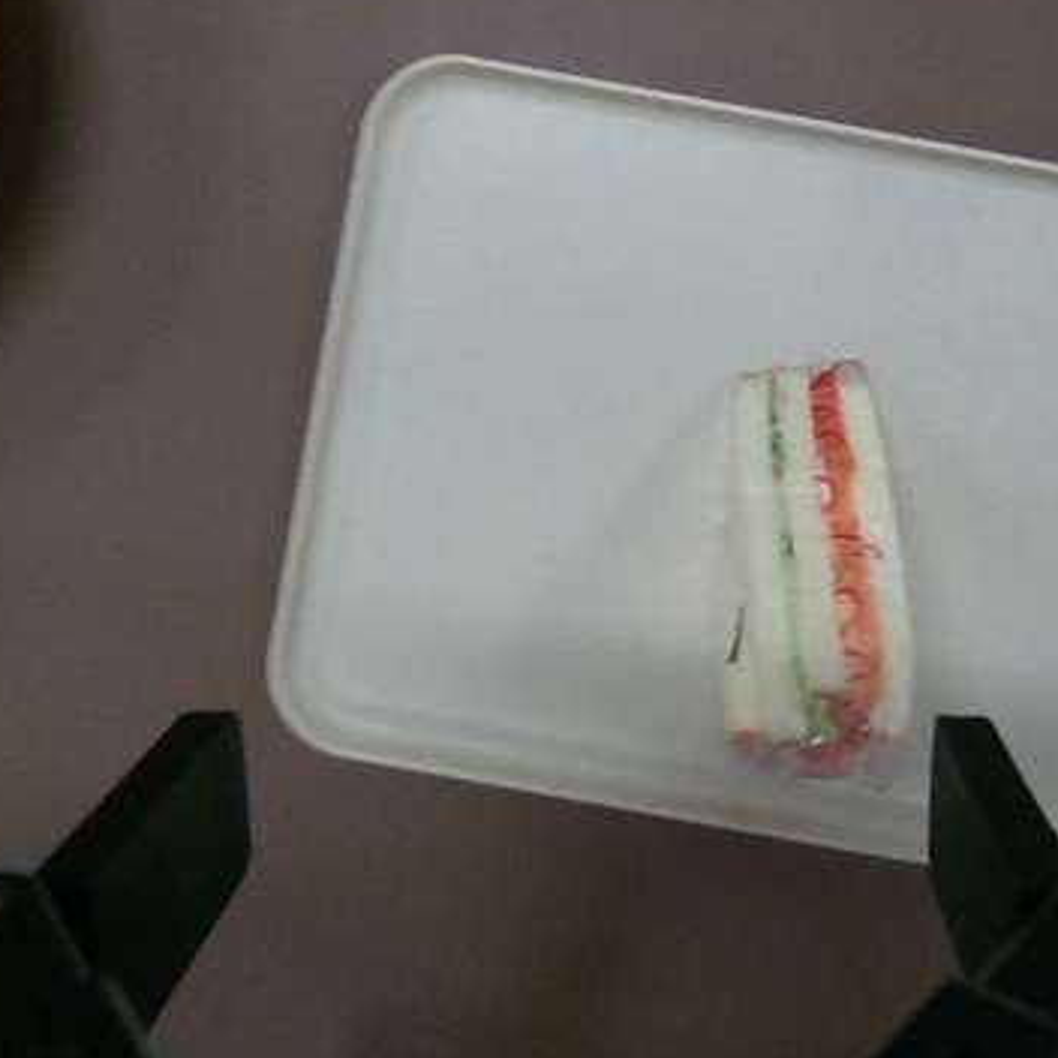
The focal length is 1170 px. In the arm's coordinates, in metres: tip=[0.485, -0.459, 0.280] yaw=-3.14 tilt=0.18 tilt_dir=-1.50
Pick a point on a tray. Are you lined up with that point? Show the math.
Tray: pixel (497, 374)
Where the gripper would land: (658, 509)
Gap right in the image ≈ -0.060 m
Gap up in the image ≈ 0.052 m
Image right, in the arm's axes = (cos(yaw), sin(yaw)) = (cos(-3.14), sin(-3.14)) = (-1.000, -0.002)
Image up, in the arm's axes = (-sin(yaw), cos(yaw)) = (0.002, -1.000)
Move = gap right * image right + gap up * image up = -0.060 * (-1.000, -0.002) + 0.052 * (0.002, -1.000) = (0.060, -0.052) m
New position = tip + move = (0.485, -0.459) + (0.060, -0.052) = (0.545, -0.511) m
Distance to move = sqrt(0.060^2 + (-0.052)^2) = 0.079 m
Lined up (within 0.02 m)? 0.079 >= 0.02, so no
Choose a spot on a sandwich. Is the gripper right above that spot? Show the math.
Sandwich: pixel (819, 572)
Where the gripper would land: (658, 509)
Gap right in the image ≈ 0.054 m
Gap up in the image ≈ -0.015 m
Image right, in the arm's axes = (cos(yaw), sin(yaw)) = (cos(-3.14), sin(-3.14)) = (-1.000, -0.002)
Image up, in the arm's axes = (-sin(yaw), cos(yaw)) = (0.002, -1.000)
Move = gap right * image right + gap up * image up = 0.054 * (-1.000, -0.002) + (-0.015) * (0.002, -1.000) = (-0.054, 0.015) m
New position = tip + move = (0.485, -0.459) + (-0.054, 0.015) = (0.431, -0.444) m
Distance to move = sqrt((-0.054)^2 + 0.015^2) = 0.056 m
Lined up (within 0.02 m)? 0.056 >= 0.02, so no
